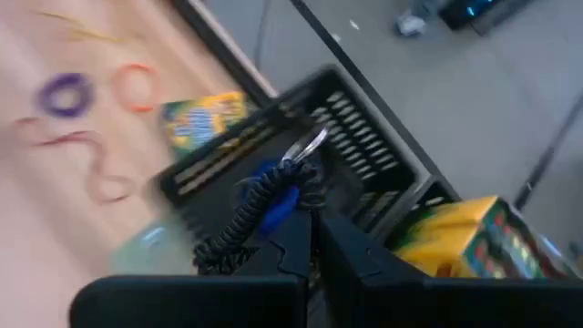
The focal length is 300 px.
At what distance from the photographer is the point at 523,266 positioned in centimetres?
16.8

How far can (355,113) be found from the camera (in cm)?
22.6

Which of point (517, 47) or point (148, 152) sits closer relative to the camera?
point (148, 152)

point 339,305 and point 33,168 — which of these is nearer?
point 339,305

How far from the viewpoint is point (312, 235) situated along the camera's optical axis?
0.093 metres

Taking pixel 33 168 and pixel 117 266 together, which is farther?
pixel 33 168

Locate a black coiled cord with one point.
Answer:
(239,230)

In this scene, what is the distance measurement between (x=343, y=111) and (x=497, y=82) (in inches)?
92.47

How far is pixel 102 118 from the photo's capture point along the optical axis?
13.51 inches

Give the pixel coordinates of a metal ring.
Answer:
(306, 145)

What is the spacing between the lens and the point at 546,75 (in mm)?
2249

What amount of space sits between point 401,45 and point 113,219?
1.913 m

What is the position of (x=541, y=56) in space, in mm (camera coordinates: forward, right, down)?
(2298, 1988, -856)

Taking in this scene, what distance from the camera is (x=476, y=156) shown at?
1.758m

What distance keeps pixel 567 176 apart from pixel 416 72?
129.7 centimetres

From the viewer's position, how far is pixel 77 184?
31.8cm

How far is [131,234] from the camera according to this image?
1.059ft

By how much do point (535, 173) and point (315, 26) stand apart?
168.6 centimetres

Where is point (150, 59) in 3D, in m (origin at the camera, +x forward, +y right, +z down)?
(0.381, -0.180, -0.138)
